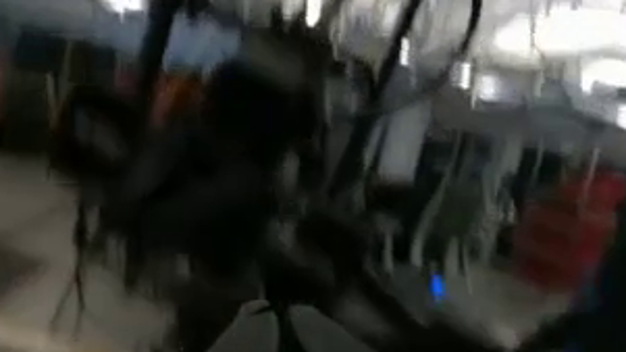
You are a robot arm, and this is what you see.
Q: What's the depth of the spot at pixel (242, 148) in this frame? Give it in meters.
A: 0.366 meters
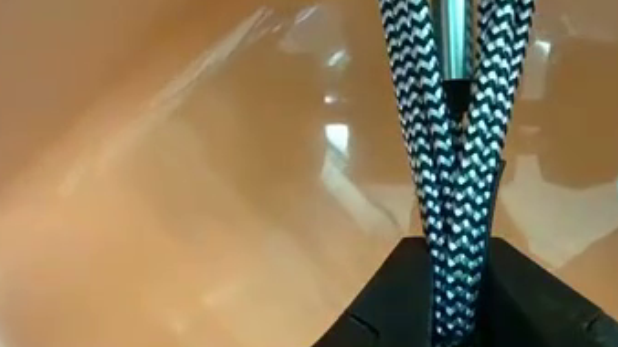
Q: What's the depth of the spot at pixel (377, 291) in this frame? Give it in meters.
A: 0.081 meters
